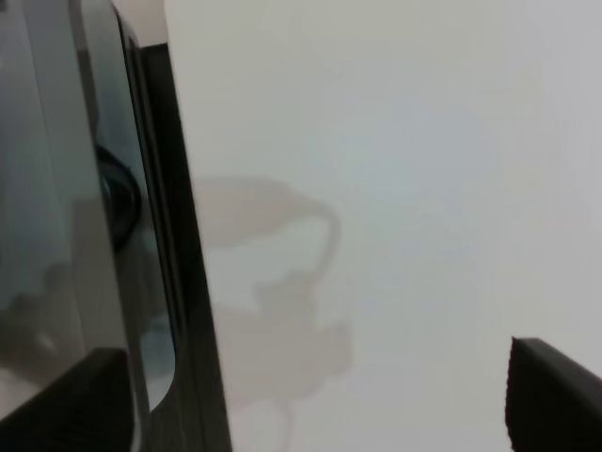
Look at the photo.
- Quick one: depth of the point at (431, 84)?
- I'd say 0.271 m.
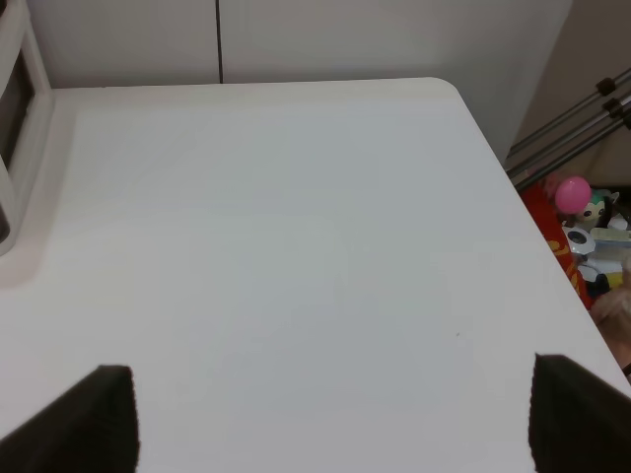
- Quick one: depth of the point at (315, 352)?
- I'd say 0.426 m.
